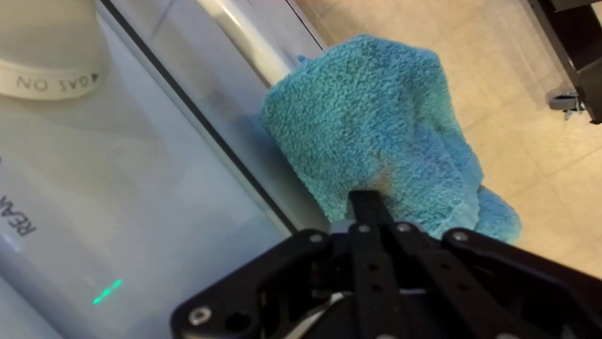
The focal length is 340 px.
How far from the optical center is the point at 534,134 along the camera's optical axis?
0.842m

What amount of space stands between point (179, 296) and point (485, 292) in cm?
8.7

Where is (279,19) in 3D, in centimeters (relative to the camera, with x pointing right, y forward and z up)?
(-3.3, 47.1, 20.9)

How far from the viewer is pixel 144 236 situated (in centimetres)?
10.9

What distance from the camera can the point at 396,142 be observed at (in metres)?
0.166

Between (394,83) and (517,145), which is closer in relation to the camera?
(394,83)

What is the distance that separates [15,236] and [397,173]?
140 millimetres

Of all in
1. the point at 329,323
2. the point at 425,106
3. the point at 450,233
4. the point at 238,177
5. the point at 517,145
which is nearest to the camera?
the point at 329,323

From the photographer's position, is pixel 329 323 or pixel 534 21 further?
pixel 534 21

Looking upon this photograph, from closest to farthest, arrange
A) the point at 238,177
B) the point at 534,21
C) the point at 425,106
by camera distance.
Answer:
the point at 238,177 → the point at 425,106 → the point at 534,21

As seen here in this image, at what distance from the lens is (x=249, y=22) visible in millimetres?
170

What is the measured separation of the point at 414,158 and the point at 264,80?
3.39 inches

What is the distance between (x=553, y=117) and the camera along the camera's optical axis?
0.825 metres

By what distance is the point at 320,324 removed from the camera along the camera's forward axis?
0.086 meters

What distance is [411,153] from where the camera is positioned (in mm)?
171

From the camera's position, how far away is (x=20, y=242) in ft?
0.278

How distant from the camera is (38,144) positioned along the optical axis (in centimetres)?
9.9

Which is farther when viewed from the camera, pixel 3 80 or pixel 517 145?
pixel 517 145

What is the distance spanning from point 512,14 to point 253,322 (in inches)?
36.79

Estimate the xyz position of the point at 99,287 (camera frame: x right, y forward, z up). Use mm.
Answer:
(-54, 93, -31)

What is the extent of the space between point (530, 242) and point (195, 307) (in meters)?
1.051

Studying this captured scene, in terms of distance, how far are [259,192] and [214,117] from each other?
0.049 m

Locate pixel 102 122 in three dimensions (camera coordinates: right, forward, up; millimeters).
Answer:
(-68, 118, 17)
